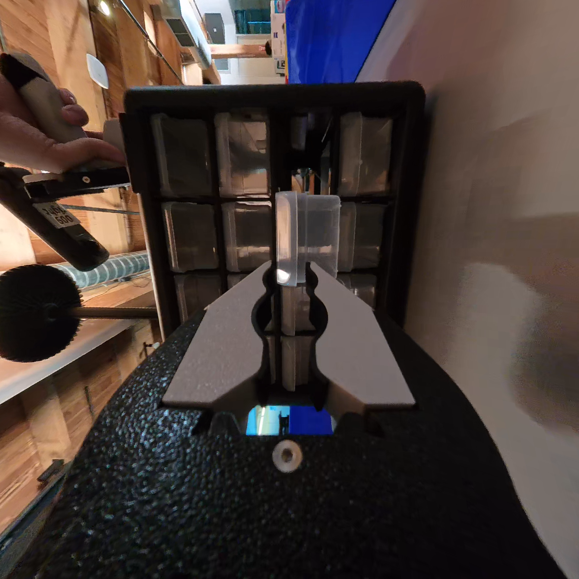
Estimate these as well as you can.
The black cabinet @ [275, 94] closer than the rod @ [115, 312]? Yes
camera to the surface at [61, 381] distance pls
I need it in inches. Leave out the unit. 107.4
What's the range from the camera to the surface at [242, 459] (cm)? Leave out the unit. 4.9
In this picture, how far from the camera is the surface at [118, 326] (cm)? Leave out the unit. 246.9
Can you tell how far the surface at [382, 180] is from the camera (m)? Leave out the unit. 0.189
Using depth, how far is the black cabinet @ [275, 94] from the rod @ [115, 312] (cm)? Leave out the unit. 112.8
